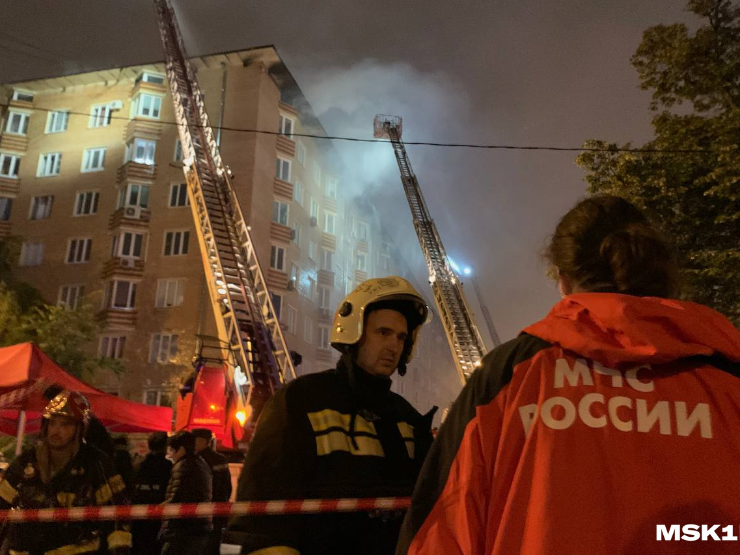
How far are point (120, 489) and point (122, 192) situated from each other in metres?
26.0

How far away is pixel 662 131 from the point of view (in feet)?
39.9

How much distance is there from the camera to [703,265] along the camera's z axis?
10930 mm

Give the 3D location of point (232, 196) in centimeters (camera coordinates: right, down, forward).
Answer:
(-411, -241, 1731)

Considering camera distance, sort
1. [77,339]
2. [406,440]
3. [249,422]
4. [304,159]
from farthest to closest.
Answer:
[304,159]
[77,339]
[249,422]
[406,440]

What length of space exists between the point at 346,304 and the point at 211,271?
1271 cm

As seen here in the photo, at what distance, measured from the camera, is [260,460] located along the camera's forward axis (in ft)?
7.51

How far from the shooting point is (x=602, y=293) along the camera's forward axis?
1.35m

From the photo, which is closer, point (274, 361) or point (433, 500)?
point (433, 500)

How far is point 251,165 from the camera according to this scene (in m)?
26.3

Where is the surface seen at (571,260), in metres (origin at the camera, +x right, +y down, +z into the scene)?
(0.54, -0.05, 1.53)

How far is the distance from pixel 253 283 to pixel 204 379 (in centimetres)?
507

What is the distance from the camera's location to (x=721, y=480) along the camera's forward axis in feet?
3.82

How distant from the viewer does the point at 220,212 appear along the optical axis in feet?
55.3

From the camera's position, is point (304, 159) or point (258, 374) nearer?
point (258, 374)

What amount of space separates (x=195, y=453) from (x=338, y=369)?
3.30m

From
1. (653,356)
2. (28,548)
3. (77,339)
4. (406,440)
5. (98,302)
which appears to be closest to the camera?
(653,356)

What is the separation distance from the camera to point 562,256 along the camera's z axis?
156cm

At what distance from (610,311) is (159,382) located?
81.4ft

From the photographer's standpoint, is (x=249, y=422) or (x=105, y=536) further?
(x=249, y=422)

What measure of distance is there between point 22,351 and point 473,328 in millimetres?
15840

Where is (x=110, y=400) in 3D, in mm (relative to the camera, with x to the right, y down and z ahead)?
(-4243, 2011, 9537)

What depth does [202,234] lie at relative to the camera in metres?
16.0
